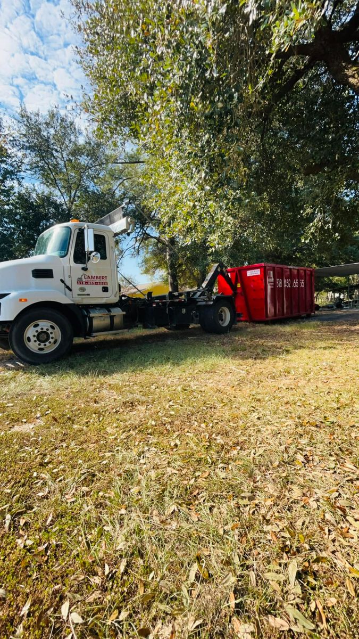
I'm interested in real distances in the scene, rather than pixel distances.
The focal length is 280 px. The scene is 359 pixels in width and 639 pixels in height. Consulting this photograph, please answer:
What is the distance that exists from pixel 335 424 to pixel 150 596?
2367 mm

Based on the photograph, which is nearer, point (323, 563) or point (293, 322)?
point (323, 563)

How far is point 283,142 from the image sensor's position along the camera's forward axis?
26.3 ft

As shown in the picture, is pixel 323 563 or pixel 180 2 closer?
pixel 323 563

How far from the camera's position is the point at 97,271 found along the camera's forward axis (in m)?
7.03

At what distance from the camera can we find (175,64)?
4.89 metres

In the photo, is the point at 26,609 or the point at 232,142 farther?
the point at 232,142

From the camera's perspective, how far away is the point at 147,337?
9578 millimetres

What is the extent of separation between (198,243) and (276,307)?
256 inches

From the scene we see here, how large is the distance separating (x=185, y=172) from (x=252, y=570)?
285 inches

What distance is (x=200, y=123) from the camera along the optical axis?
5422 mm

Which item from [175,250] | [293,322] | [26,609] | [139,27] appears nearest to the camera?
[26,609]

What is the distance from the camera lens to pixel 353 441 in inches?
102

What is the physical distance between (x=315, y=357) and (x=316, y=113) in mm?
6506

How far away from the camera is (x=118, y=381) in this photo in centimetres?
473

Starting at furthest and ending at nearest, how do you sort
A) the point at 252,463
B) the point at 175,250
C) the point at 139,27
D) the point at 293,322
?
the point at 175,250 > the point at 293,322 > the point at 139,27 > the point at 252,463

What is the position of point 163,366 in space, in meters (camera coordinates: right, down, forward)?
(-0.33, 0.93, 5.47)

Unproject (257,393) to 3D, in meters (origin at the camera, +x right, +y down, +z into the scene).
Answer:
(1.07, 1.03, 3.84)

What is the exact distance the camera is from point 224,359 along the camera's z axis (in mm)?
5852

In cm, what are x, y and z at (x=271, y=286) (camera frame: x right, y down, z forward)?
(379, -137, 1142)

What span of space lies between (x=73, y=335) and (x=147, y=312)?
8.69 feet

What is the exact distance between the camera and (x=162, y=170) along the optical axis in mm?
8219

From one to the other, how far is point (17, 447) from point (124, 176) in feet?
61.6
